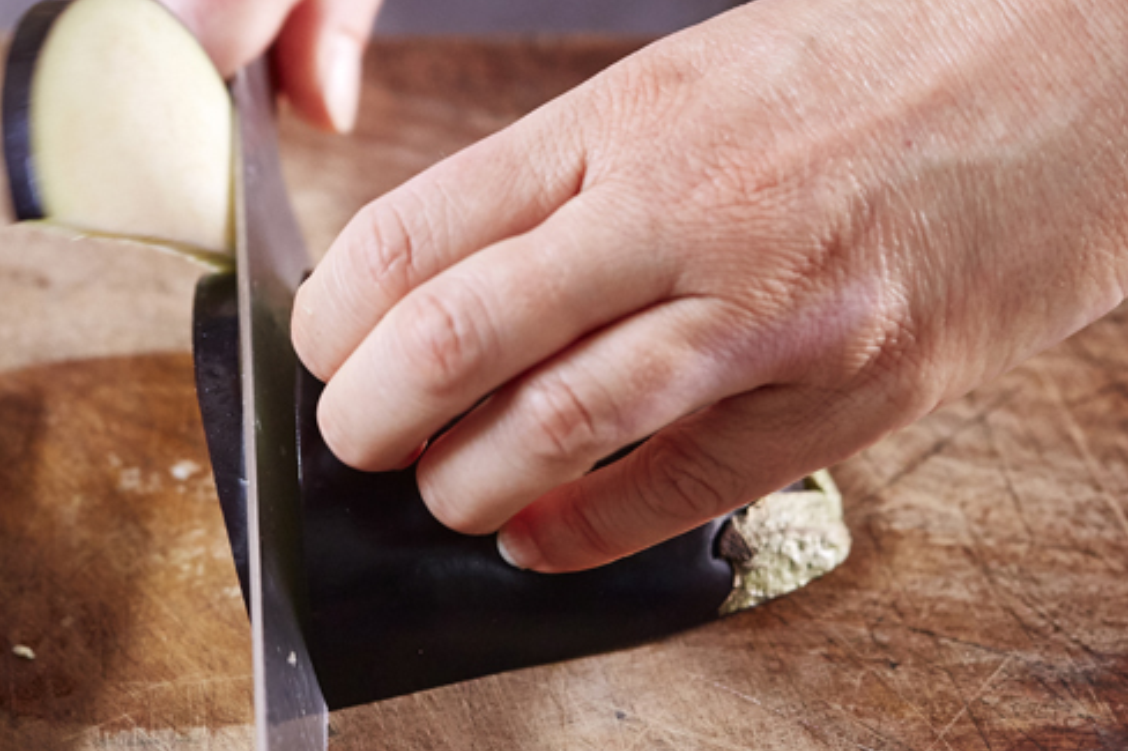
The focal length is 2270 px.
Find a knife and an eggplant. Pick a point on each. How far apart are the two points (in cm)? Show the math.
Knife: pixel (276, 558), depth ≈ 34.5 cm
Eggplant: pixel (456, 578), depth ≈ 35.2 cm
Offset in the image plane ≈ 2.8 cm
Depth offset = 35.2 − 34.5 = 0.7 cm
Total distance = √(offset in the image plane² + depth offset²) = √(2.8² + 0.7²) = 2.9 cm
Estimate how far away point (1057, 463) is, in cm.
40.1
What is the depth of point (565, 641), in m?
0.363
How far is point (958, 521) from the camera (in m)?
0.391
